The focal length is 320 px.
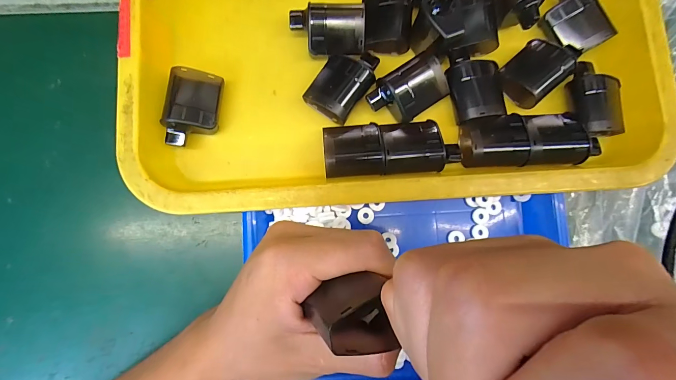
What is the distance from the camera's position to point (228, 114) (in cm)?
23.9

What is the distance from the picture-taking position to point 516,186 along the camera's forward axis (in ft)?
0.691

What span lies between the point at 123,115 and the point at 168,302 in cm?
15.5

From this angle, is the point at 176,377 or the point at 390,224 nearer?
the point at 176,377

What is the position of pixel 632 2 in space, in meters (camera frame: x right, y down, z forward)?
(0.214, -0.136, 0.235)

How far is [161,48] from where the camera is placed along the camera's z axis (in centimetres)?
22.8

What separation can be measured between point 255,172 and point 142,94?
0.092m

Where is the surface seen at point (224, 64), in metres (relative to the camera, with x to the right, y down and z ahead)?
(-0.088, -0.097, 0.240)

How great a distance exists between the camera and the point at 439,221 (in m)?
0.270

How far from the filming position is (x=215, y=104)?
0.748 ft

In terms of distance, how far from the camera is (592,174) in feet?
0.711

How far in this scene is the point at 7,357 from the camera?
245 millimetres

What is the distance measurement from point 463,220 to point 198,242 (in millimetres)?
224

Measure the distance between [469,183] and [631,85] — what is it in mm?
150

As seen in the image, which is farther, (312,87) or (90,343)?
(90,343)

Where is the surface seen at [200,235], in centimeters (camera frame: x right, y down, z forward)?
(-11.7, 3.8, 26.4)

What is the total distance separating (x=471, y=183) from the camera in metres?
0.209

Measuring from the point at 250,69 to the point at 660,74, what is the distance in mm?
292

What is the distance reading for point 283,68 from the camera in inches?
9.66

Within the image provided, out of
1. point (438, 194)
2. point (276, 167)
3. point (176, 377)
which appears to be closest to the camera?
point (176, 377)

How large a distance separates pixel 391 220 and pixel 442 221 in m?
0.043

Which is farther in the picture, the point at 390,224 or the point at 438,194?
the point at 390,224

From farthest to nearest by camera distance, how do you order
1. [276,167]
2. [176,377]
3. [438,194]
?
[276,167] → [438,194] → [176,377]
